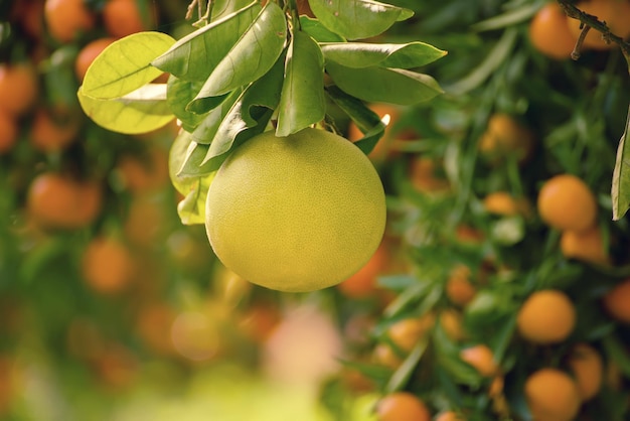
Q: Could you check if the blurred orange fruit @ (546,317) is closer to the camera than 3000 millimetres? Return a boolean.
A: true
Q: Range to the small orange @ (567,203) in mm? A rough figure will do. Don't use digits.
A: one thousand two hundred forty-three millimetres
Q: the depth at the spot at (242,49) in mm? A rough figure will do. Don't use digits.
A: eight hundred sixty-three millimetres
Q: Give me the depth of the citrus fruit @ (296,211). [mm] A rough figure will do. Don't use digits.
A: eight hundred seventy-four millimetres
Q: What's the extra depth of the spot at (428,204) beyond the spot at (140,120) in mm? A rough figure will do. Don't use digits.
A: four hundred twenty-nine millimetres
